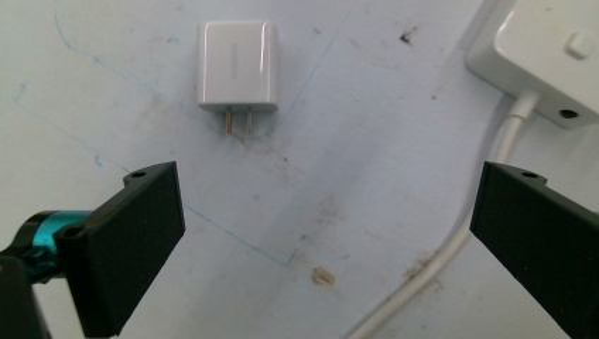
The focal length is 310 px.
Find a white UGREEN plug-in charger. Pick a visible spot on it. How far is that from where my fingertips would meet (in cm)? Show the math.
Where the fingertips would meet: pixel (325, 189), depth ≈ 11.4 cm
White UGREEN plug-in charger: pixel (238, 67), depth ≈ 17.4 cm
Forward = object depth - fingertip depth = 17.4 - 11.4 = 6.0 cm
Right of the fingertips ≈ -4.5 cm
Down from the fingertips ≈ -6.6 cm
Distance = sqrt(forward^2 + right^2 + down^2) = sqrt(6.0^2 + (-4.5)^2 + (-6.6)^2) = 10.0 cm
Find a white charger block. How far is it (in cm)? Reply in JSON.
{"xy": [533, 51], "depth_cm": 17.1}
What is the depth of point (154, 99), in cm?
20.2
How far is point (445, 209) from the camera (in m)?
0.20
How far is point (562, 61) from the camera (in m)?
0.17
